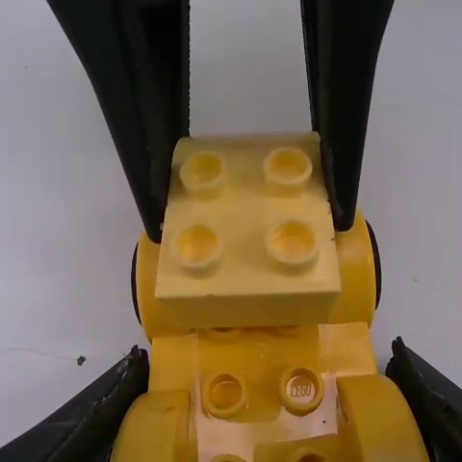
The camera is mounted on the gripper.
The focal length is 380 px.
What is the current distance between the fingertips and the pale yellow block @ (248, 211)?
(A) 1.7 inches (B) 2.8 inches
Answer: (A)
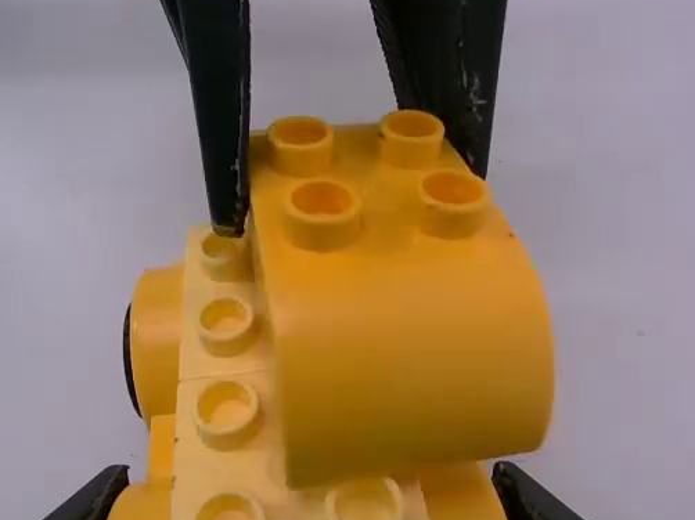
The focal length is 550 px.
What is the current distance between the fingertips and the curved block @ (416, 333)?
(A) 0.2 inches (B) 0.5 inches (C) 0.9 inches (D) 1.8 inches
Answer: (D)
